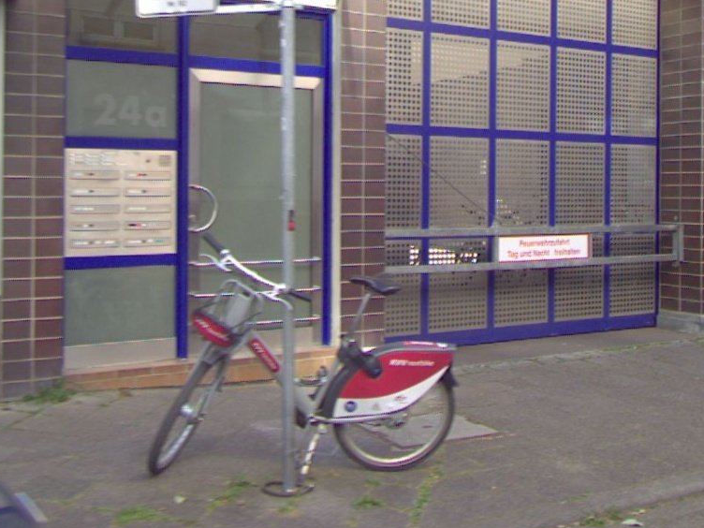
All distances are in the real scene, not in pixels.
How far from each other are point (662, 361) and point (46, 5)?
5.48 m

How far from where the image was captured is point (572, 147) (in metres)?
9.00

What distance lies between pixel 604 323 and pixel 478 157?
225 cm

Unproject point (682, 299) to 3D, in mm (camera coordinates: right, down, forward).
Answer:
(3335, 322, 9500)

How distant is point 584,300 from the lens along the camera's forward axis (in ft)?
30.7

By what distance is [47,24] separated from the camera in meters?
5.68

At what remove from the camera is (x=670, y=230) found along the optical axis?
9.42 metres

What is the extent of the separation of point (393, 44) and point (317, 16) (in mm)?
1084

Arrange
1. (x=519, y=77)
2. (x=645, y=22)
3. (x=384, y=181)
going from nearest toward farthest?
(x=384, y=181)
(x=519, y=77)
(x=645, y=22)

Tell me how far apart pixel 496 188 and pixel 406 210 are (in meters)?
1.09

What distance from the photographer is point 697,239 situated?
30.4 ft

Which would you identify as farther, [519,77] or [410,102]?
[519,77]

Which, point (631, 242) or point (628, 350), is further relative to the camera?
point (631, 242)

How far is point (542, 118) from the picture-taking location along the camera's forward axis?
28.9 ft

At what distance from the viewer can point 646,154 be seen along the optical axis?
956 cm

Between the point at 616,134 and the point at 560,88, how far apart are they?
90 cm

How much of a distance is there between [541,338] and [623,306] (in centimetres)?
152

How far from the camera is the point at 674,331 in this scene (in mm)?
8975

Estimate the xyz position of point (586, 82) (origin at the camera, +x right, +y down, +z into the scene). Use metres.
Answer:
(2.32, -1.73, 9.08)

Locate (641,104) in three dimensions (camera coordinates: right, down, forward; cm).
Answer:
(303, -161, 962)

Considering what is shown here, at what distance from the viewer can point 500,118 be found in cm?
842

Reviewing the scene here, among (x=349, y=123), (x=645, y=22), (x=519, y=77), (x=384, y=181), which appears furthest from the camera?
(x=645, y=22)

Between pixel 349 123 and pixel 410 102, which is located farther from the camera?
pixel 410 102
